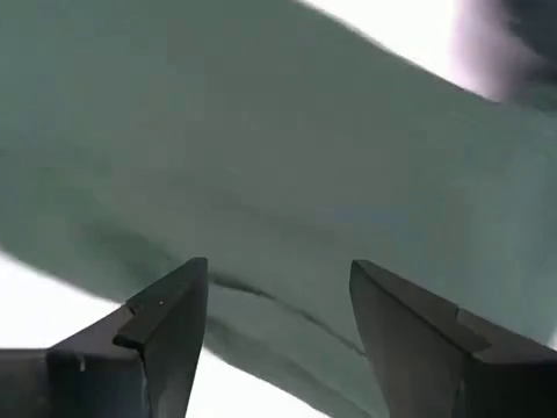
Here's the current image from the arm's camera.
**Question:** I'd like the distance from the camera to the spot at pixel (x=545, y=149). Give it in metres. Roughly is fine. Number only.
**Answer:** 0.28

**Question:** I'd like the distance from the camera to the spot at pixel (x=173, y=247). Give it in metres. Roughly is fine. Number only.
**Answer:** 0.25

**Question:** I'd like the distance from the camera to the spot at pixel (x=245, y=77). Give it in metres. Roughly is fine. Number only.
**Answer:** 0.24

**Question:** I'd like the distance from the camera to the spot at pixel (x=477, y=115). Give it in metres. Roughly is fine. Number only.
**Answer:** 0.27

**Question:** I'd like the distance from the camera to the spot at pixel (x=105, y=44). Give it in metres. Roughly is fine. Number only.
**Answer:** 0.23

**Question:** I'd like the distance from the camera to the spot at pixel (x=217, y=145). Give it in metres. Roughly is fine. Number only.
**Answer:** 0.24

